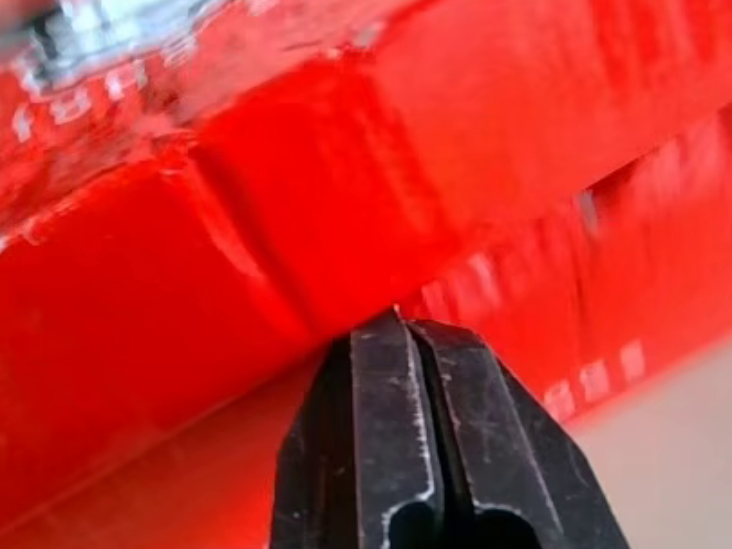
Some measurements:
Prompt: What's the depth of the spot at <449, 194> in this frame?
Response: 8.4 centimeters

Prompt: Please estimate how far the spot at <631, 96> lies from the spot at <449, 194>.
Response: 2.6 centimeters

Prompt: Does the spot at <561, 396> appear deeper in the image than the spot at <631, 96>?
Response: yes

